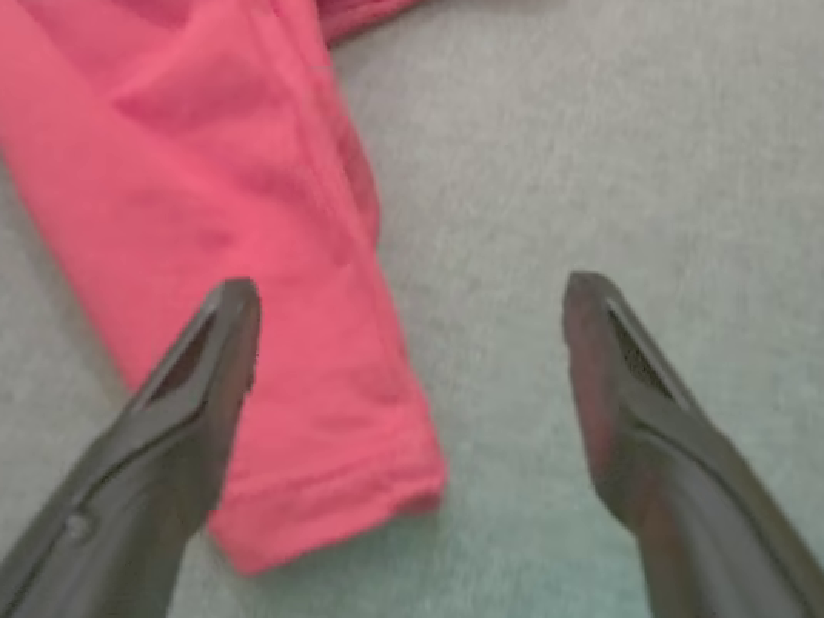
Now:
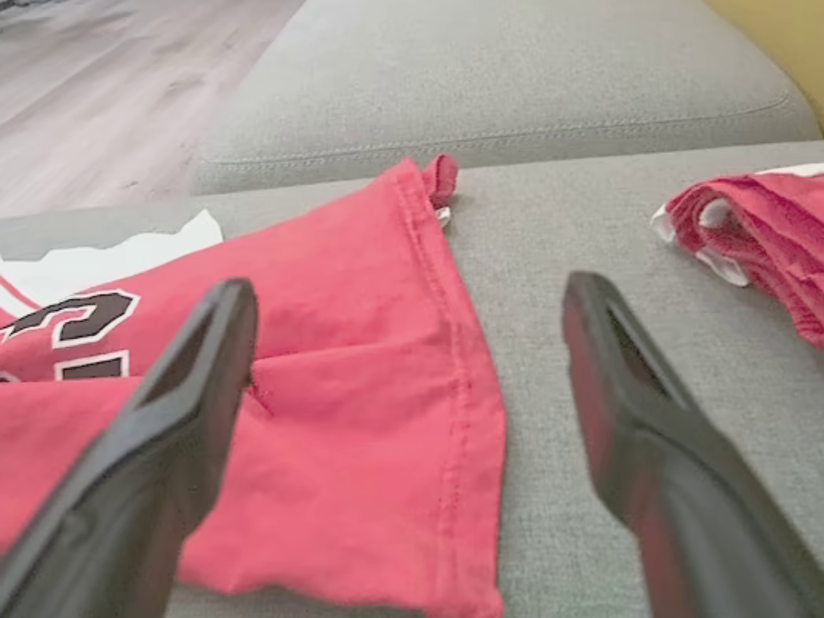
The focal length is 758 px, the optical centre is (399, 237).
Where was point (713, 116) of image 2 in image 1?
out of view
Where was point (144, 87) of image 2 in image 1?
out of view
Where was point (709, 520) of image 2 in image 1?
on the gripper
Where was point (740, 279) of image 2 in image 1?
out of view
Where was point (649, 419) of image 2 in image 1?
on the gripper
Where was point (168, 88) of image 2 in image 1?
out of view
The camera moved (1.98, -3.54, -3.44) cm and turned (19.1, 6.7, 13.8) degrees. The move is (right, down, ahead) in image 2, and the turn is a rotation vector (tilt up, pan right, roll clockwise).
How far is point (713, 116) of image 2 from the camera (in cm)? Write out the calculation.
Same point in image 1: out of view, so can't triangulate
Depth by eye ≈ 60.2 cm
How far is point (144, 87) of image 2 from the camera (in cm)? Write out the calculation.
Same point in image 1: out of view, so can't triangulate
Depth by eye ≈ 215.5 cm
